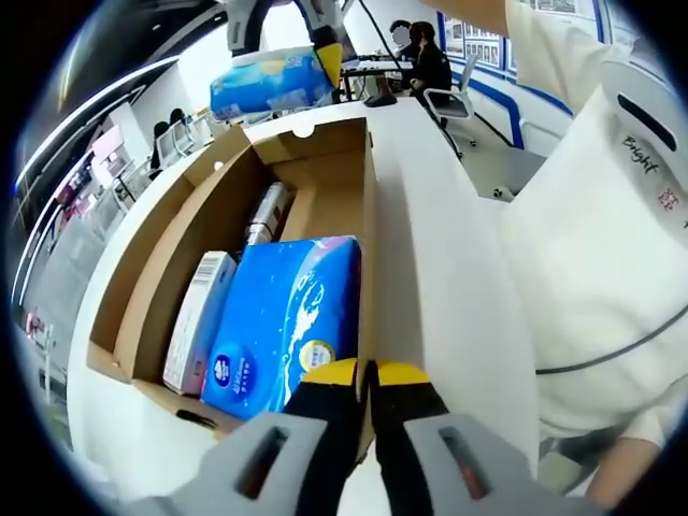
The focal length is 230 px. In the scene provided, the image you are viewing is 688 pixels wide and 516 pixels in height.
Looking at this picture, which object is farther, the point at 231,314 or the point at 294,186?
the point at 294,186

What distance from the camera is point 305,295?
0.450 ft

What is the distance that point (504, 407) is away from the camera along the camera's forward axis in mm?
119

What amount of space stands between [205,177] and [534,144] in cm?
149.3

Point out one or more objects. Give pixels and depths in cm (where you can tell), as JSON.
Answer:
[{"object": "small tube box", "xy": [268, 214], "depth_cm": 24.2}, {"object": "open cardboard shoe box", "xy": [323, 162], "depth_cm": 27.0}, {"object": "office chair", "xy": [457, 102]}, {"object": "white table", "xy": [441, 247], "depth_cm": 21.7}, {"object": "blue tissue pack", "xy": [285, 323], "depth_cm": 12.7}]

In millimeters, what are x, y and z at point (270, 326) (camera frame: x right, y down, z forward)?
(-54, 39, 127)

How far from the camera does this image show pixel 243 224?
0.773 feet

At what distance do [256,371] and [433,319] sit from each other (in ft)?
0.453

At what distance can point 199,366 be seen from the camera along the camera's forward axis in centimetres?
12.3

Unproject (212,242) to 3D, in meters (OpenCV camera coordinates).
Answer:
(-0.142, -0.020, 0.186)

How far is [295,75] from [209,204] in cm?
14.2

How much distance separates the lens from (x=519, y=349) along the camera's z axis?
0.143m

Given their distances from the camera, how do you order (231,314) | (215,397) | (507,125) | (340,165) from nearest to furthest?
1. (215,397)
2. (231,314)
3. (340,165)
4. (507,125)

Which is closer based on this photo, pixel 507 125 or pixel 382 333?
pixel 382 333

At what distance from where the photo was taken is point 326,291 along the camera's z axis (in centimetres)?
13.8

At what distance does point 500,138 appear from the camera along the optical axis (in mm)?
1754

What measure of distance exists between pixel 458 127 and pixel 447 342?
8.403 feet

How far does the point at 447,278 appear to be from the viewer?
195 mm
